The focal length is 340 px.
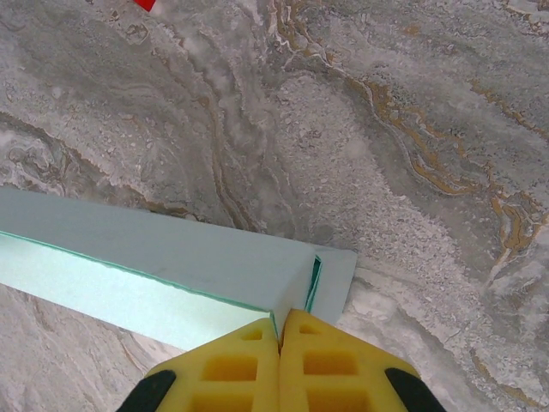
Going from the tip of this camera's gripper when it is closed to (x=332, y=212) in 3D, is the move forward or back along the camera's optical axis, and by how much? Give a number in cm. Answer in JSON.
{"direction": "forward", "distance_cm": 11.3}

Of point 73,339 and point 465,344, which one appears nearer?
point 465,344

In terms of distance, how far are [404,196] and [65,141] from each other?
0.904 ft

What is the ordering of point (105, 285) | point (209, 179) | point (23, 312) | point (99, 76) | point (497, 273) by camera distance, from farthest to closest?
point (23, 312), point (99, 76), point (209, 179), point (497, 273), point (105, 285)

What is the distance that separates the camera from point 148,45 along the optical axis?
0.845 feet

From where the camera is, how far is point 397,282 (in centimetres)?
19.2

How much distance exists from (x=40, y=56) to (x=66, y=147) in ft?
0.300

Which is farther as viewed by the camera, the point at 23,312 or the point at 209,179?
the point at 23,312

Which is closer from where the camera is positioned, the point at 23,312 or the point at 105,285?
the point at 105,285

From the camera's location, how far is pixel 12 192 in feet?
0.531

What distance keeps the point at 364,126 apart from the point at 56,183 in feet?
0.854

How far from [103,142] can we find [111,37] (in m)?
0.086

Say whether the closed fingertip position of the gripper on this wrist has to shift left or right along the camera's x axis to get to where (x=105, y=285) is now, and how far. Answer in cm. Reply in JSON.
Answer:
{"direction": "left", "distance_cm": 5.8}

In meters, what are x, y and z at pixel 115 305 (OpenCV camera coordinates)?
(-0.055, 0.034, 0.114)

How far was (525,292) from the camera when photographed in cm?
17.1

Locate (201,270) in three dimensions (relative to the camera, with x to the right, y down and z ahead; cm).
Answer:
(-2.3, 2.0, 10.2)

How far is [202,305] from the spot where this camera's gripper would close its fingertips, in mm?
23

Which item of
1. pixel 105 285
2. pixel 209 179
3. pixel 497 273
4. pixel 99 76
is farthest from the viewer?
pixel 99 76

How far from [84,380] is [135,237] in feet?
0.736

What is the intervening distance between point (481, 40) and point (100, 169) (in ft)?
0.908

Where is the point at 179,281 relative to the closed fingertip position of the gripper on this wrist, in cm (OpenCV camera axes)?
(-2.9, -1.4, 0.4)

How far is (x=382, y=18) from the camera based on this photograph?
199mm

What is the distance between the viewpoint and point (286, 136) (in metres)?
0.217

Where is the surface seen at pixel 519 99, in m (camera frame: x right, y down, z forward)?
(0.128, -0.056, 0.174)

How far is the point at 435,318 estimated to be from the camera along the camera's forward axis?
0.607ft

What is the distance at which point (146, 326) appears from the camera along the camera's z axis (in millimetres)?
112

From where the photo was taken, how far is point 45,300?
0.289 m
